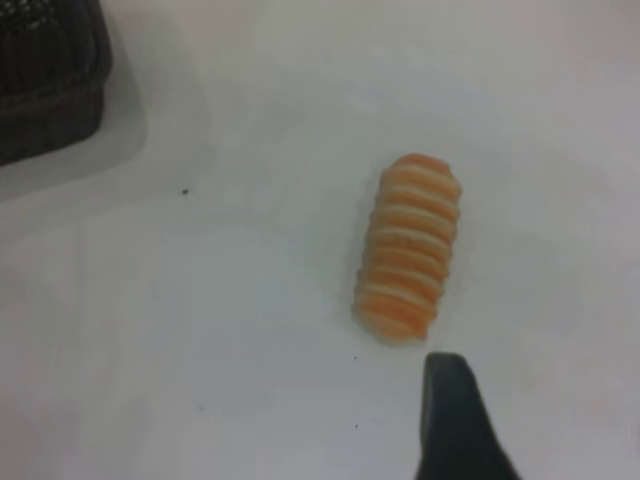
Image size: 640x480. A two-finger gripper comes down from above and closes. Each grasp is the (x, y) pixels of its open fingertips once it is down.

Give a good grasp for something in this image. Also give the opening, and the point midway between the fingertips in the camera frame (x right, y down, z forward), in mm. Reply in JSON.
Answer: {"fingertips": [[351, 236], [464, 262]], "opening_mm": 86, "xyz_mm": [69, 3, 456]}

